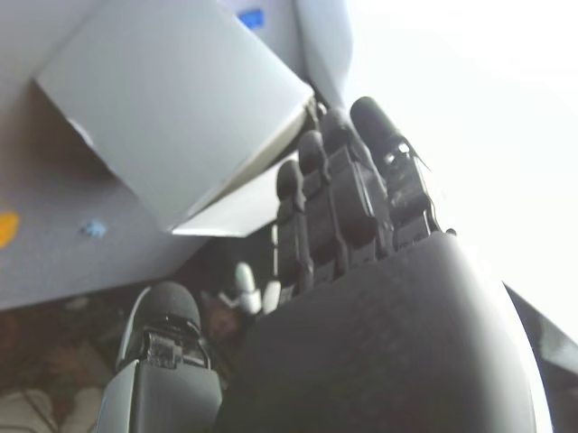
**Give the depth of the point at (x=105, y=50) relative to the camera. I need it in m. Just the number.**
0.215

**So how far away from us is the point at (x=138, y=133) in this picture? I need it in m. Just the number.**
0.210

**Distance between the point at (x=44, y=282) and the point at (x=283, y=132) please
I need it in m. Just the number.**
0.474

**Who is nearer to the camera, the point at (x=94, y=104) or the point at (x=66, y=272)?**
point at (x=94, y=104)

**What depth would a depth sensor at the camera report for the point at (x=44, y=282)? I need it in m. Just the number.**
0.444

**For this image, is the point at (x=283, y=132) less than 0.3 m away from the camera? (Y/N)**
Y.

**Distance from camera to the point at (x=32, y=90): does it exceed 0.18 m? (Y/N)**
Y.

